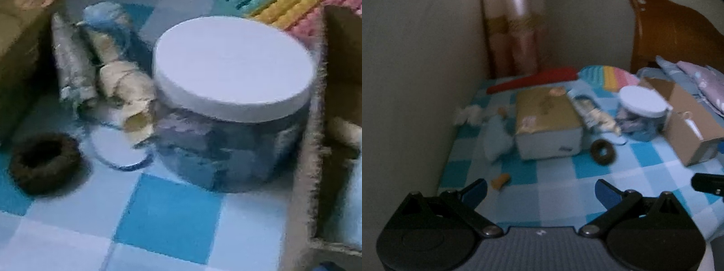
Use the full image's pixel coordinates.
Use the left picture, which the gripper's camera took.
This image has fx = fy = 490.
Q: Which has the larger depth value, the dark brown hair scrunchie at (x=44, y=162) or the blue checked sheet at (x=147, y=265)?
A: dark brown hair scrunchie
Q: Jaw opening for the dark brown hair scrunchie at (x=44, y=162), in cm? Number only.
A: 4.5
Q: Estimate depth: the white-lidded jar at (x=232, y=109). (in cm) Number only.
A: 25.2
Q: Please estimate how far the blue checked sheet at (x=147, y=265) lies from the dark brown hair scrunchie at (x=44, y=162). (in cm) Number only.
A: 9.6
